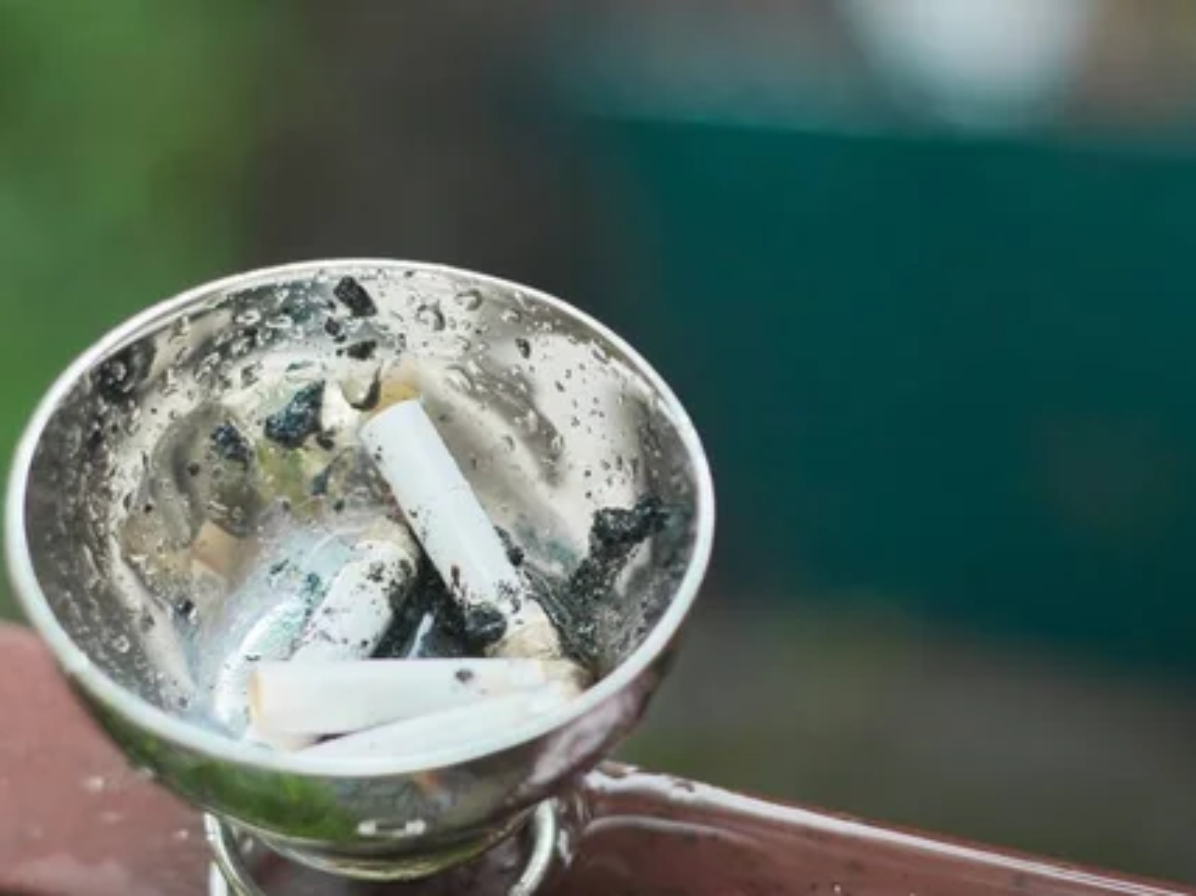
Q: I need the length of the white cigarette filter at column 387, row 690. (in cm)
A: 3.2 centimetres
